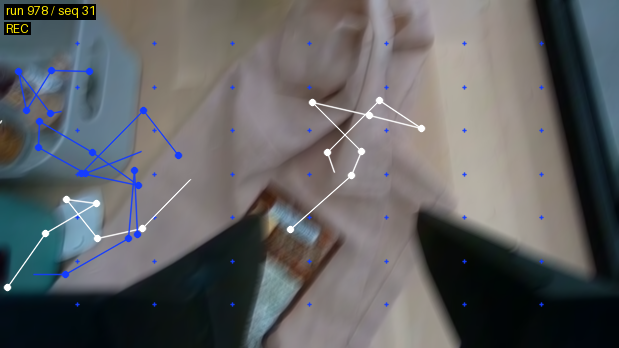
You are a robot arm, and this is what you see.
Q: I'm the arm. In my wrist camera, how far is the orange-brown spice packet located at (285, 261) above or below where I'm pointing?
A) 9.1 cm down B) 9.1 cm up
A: A) 9.1 cm down
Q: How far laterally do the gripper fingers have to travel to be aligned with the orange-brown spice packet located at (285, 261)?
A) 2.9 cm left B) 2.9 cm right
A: A) 2.9 cm left
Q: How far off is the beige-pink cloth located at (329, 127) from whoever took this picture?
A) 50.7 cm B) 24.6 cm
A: B) 24.6 cm
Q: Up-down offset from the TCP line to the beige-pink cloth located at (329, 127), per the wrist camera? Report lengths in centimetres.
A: 0.3 cm up
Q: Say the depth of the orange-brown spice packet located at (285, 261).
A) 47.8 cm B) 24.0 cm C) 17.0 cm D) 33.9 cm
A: B) 24.0 cm
